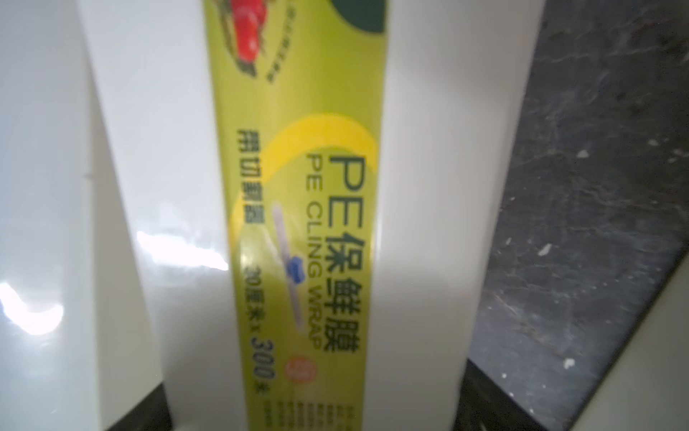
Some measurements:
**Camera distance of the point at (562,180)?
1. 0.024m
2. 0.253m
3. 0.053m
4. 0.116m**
4

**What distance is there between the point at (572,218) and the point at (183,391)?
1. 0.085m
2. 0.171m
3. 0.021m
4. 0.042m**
2

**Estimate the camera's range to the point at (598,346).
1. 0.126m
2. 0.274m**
1

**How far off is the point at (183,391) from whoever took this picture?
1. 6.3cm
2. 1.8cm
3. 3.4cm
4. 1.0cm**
1

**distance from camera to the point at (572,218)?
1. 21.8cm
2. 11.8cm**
2

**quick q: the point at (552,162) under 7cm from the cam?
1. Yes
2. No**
2

